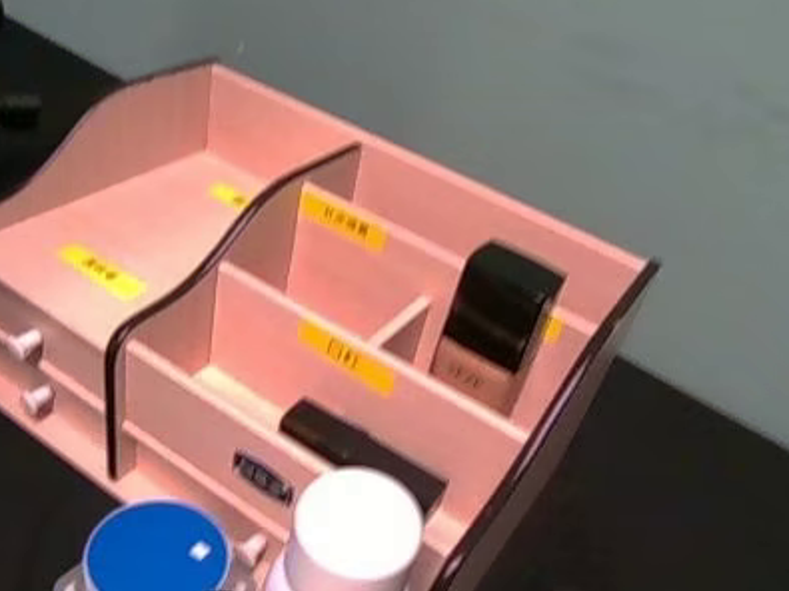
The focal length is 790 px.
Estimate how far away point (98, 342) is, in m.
0.34
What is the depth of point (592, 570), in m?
0.40
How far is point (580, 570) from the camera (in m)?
0.39
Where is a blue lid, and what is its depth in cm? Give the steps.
Pixel: (154, 556)
Endpoints: (89, 572), (224, 545)
Apparent span = sqrt((224 - 89)^2 + (572 - 545)^2) = 138 px
Physical span: about 5.0 cm
Distance from the camera = focal length * physical span / apparent span = 790 * 5.0 / 138 = 28.6 cm
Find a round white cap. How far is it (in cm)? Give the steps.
Pixel: (358, 522)
Endpoints: (294, 522), (410, 565)
Apparent span = sqrt((410 - 294)^2 + (565 - 522)^2) = 124 px
Physical span: about 3.2 cm
Distance from the camera = focal length * physical span / apparent span = 790 * 3.2 / 124 = 20.4 cm
